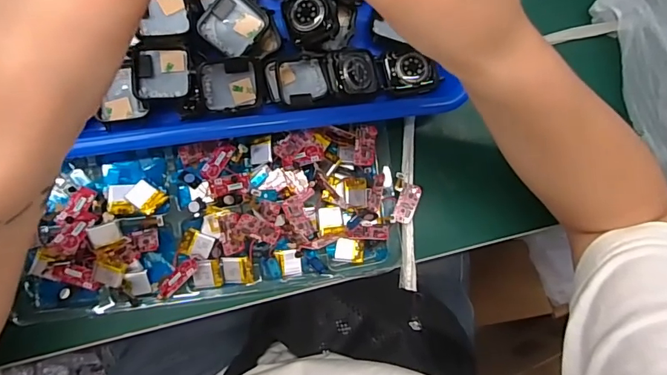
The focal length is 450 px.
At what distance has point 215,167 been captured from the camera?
31.7 cm

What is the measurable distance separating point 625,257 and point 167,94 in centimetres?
30.1

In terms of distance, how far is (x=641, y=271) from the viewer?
0.258 m

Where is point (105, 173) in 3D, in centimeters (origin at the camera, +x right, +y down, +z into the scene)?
(-15.4, -0.9, 31.2)

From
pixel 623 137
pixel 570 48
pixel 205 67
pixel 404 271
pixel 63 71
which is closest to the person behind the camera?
pixel 63 71

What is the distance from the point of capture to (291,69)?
12.54 inches

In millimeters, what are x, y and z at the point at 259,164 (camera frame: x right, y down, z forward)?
(-52, -16, 322)

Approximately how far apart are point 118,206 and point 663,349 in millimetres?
327

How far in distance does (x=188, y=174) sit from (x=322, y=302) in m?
0.196

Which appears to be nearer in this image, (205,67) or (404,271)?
(205,67)

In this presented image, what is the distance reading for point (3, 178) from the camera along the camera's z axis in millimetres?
144

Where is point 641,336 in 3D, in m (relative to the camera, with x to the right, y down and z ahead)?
(0.163, 0.079, 0.235)

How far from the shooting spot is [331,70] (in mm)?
308

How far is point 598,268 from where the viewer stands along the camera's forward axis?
0.281 meters

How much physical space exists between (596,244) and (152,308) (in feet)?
0.980

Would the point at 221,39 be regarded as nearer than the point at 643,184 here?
No

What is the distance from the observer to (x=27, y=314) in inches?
11.58

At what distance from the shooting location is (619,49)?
1.187 ft

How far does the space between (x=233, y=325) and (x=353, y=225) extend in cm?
25.4

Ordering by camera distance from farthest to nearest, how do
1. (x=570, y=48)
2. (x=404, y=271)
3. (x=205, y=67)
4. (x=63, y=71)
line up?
(x=570, y=48)
(x=404, y=271)
(x=205, y=67)
(x=63, y=71)

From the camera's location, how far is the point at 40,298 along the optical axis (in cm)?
30.4

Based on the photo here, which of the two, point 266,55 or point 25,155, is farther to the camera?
point 266,55

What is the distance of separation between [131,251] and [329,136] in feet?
0.500
